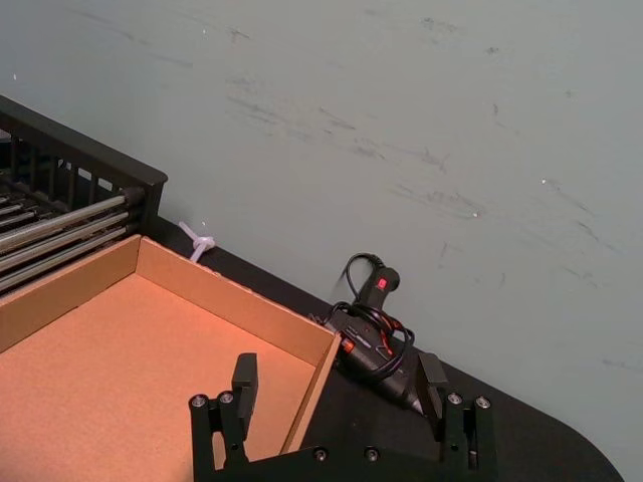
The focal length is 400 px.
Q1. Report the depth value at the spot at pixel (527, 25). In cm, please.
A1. 30.6

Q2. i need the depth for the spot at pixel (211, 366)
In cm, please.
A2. 30.1

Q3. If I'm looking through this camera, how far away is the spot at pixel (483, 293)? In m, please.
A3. 0.390

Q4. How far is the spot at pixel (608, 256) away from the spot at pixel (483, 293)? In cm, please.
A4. 11.0

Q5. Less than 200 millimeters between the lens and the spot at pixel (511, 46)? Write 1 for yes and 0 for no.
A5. 0

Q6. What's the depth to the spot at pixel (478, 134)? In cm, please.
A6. 34.4

